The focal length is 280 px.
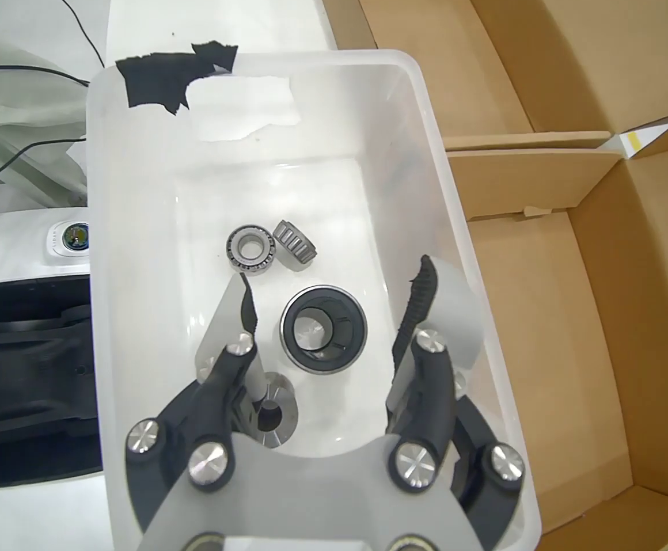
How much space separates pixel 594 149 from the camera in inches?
8.65

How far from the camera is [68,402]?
0.43m

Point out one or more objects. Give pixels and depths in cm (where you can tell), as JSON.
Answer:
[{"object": "clear bin", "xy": [131, 213]}, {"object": "big bearing", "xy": [323, 332], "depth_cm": 20.7}, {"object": "silvery flanged sleeve", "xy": [273, 418], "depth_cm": 16.4}]

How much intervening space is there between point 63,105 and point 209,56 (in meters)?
0.51

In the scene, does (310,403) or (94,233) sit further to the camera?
(310,403)

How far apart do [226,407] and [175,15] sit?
0.39 metres

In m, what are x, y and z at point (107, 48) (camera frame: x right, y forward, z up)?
(-0.224, 0.242, 0.225)

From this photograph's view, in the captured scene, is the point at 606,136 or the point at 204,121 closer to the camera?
the point at 204,121

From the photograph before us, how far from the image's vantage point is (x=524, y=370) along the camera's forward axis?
0.24 m

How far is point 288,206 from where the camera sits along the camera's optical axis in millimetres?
239

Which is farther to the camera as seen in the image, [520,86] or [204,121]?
[520,86]

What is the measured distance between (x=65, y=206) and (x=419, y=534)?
2.667 ft

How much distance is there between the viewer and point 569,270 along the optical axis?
26.4cm

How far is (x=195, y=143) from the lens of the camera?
0.661 ft

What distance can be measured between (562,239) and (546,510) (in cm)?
24.7

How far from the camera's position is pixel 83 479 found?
1.131 ft

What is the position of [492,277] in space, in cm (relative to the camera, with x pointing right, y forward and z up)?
(14.4, 25.2, -0.2)

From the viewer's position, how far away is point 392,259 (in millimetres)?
232
